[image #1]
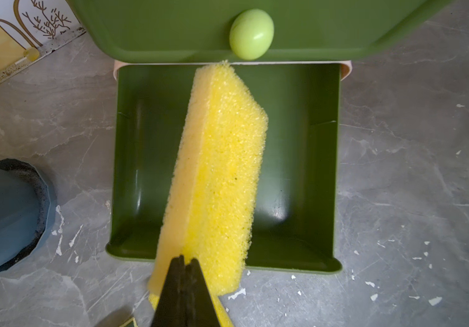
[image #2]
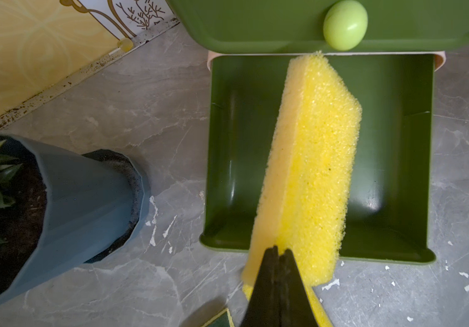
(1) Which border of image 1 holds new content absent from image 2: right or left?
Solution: Right
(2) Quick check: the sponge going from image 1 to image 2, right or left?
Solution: Right
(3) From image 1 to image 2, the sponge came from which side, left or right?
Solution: Left
